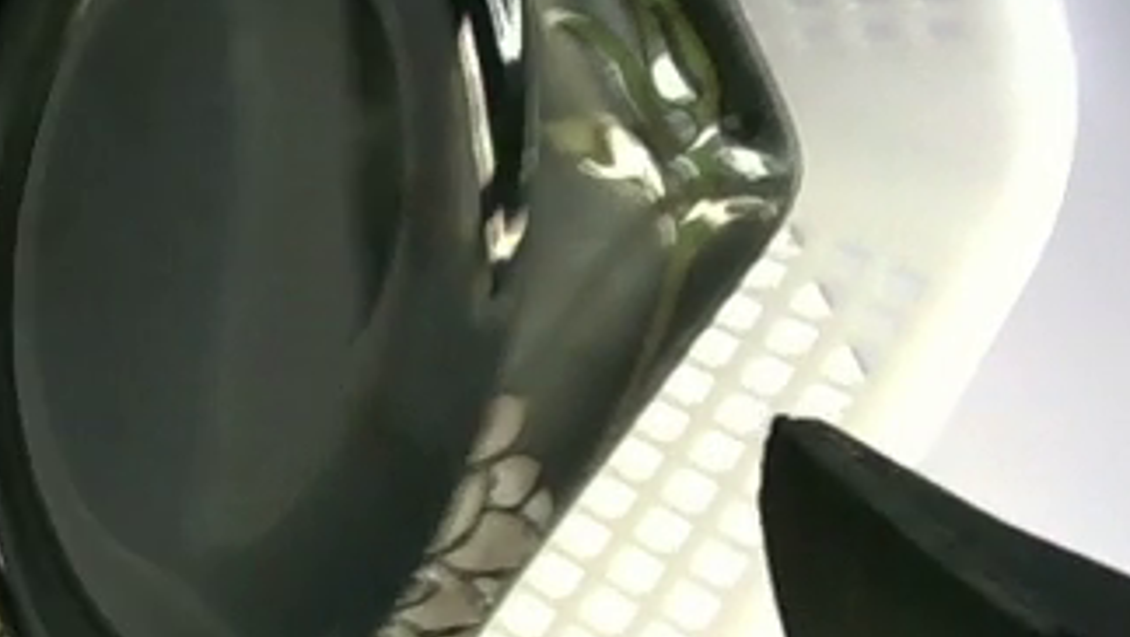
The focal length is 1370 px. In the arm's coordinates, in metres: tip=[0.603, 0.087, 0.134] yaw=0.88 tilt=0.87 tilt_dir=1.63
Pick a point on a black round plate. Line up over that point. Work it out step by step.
Black round plate: pixel (257, 204)
Going straight down, the gripper lands at: (126, 325)
Error right in the image ≈ 0.026 m
Error up in the image ≈ 0.011 m
Image right, in the arm's axes = (cos(yaw), sin(yaw)) = (cos(0.88), sin(0.88)) = (0.637, 0.771)
Image up, in the arm's axes = (-sin(yaw), cos(yaw)) = (-0.771, 0.637)
Move = error right · image right + error up · image up = 0.026 · (0.637, 0.771) + 0.011 · (-0.771, 0.637) = (0.008, 0.027) m
Target = tip + move = (0.603, 0.087) + (0.008, 0.027) = (0.611, 0.114) m
Distance to move = √(0.008² + 0.027²) = 0.028 m
Already lined up (within 0.02 m)? 0.028 ≥ 0.02, so no
